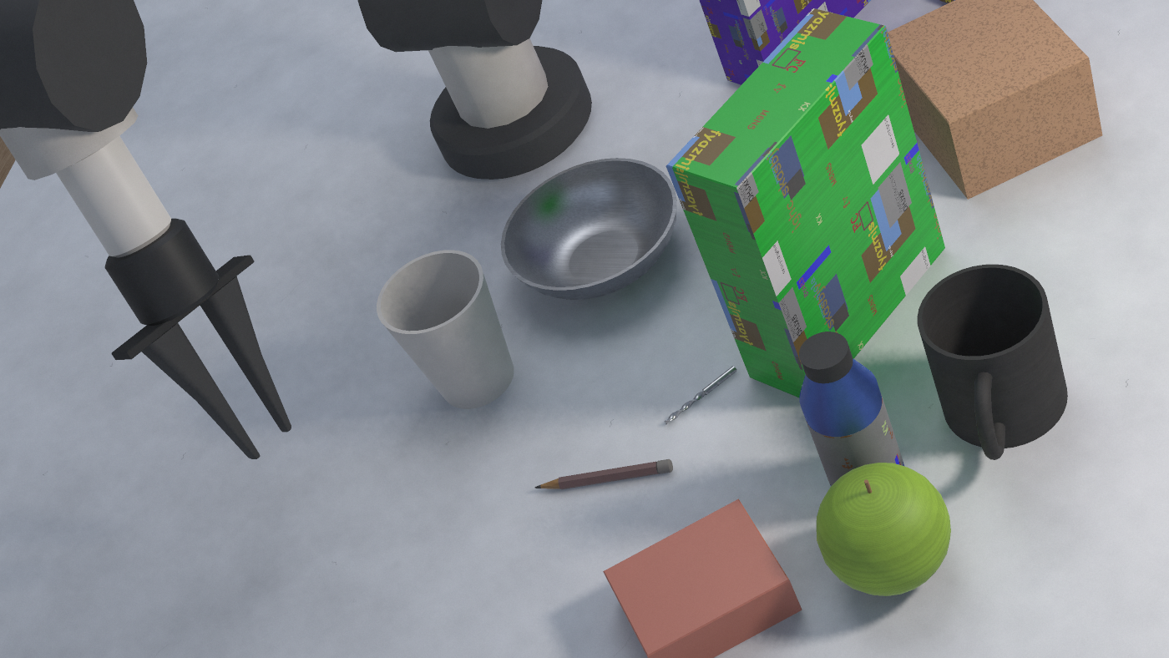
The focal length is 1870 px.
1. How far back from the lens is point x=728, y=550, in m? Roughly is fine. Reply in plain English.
The distance from the camera to point x=728, y=550 comes out to 1.2 metres.
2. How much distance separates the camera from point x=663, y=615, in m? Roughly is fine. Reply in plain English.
The z-distance from the camera to point x=663, y=615 is 1.1 metres.
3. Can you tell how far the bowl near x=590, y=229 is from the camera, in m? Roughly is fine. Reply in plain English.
The bowl near x=590, y=229 sits 1.4 metres from the camera.
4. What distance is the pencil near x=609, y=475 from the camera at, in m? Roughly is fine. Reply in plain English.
The distance between the lens and the pencil near x=609, y=475 is 1.3 metres.
